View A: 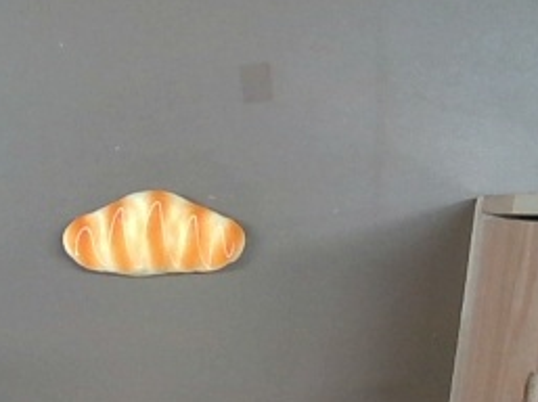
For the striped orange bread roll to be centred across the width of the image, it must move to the right.
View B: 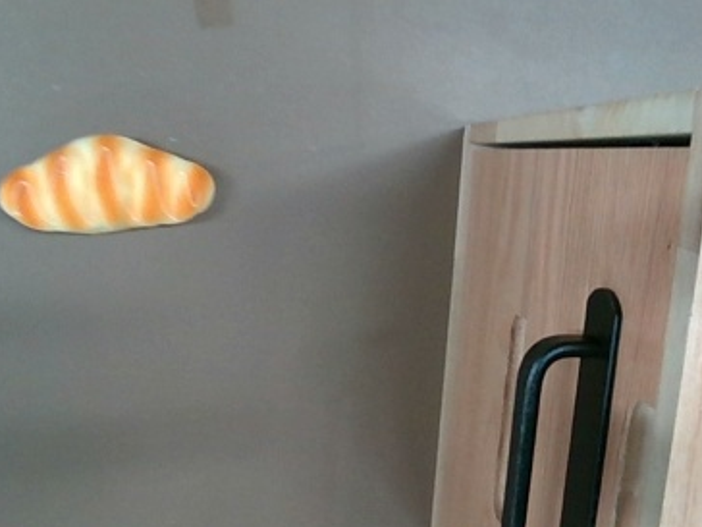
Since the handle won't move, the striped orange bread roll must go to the right in the image to meet it.
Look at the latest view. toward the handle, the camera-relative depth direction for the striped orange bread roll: closer
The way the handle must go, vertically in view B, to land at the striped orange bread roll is up.
